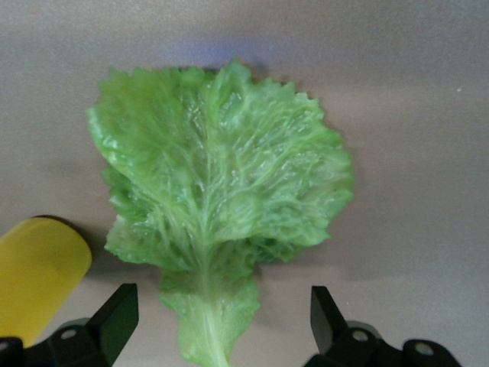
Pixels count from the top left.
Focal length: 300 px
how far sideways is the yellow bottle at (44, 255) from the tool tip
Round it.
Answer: 4 in to the left
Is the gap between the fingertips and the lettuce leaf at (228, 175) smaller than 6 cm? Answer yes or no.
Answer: No
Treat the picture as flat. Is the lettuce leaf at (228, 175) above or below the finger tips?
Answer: Above
